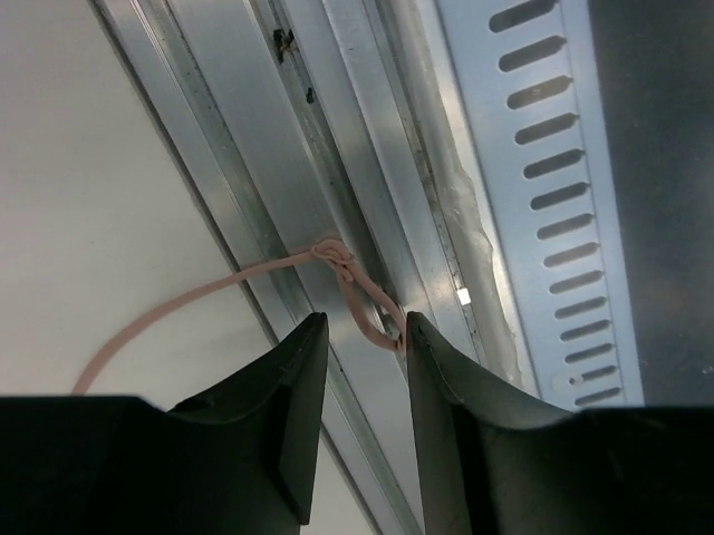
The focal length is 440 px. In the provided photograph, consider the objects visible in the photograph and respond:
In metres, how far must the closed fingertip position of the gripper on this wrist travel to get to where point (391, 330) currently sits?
0.018

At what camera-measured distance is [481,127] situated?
130 millimetres

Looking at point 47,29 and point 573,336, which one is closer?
point 47,29

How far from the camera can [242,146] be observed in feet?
0.450

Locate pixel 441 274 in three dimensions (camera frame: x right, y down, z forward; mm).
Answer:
(27, 2, 152)

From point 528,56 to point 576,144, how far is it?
3.0cm

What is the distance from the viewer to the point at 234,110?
0.133 meters

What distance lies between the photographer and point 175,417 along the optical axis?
0.136 feet

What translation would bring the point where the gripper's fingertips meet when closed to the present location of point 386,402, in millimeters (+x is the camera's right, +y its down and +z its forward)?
(9, 36, 29)

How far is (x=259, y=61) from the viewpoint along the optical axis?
127 millimetres

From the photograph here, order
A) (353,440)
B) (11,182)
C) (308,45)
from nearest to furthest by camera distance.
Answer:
(308,45)
(11,182)
(353,440)

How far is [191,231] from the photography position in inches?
5.95

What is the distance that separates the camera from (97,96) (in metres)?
0.133

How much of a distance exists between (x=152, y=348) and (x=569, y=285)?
159 millimetres

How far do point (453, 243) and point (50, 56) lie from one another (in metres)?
0.136

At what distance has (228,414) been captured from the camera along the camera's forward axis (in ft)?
0.219

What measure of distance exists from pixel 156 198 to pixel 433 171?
93mm

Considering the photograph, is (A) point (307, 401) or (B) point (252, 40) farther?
(B) point (252, 40)

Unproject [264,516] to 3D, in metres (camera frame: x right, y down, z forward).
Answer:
(-0.016, 0.040, 0.070)

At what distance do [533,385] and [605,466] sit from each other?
0.150 meters

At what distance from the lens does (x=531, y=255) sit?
5.77 inches

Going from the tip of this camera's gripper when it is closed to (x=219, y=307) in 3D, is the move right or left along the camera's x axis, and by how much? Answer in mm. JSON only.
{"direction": "left", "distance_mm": 55}

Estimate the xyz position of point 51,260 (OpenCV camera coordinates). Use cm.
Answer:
(-11.3, -0.3, 15.6)

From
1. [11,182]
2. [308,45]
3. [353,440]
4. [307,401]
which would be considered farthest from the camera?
[353,440]

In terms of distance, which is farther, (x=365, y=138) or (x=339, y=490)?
(x=339, y=490)

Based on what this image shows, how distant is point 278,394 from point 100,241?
0.365 ft

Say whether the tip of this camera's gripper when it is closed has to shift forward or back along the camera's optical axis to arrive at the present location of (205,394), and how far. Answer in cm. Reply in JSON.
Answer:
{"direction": "back", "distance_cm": 6.8}
